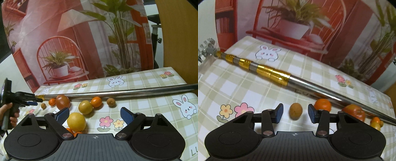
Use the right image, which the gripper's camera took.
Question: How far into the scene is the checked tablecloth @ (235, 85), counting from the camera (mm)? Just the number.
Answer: 173

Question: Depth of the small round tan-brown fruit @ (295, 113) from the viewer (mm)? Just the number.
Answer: 160

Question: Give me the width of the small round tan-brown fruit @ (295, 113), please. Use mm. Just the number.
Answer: 25

